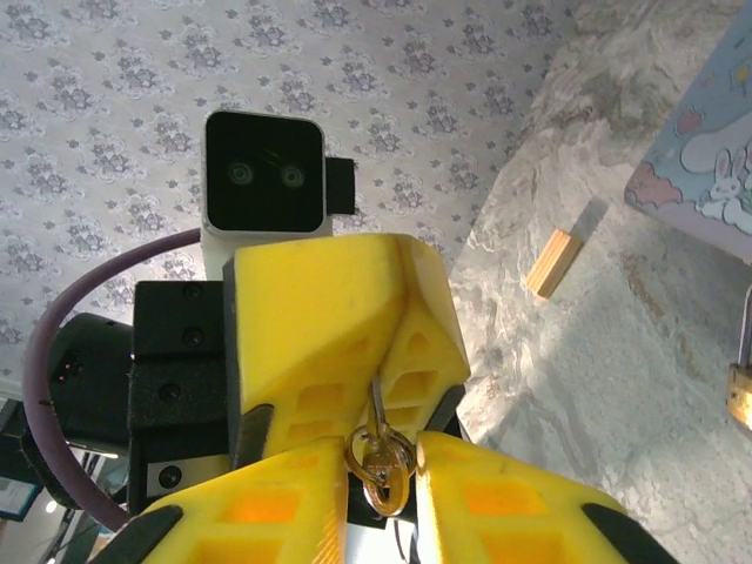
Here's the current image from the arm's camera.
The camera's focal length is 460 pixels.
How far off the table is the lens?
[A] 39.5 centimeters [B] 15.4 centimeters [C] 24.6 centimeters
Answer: [C]
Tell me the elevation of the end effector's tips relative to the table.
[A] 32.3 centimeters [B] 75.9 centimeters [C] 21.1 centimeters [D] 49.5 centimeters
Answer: [C]
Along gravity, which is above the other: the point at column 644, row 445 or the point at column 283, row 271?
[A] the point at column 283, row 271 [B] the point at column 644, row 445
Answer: [A]
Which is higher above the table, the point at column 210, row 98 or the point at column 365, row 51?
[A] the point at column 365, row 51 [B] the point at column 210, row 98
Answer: [B]
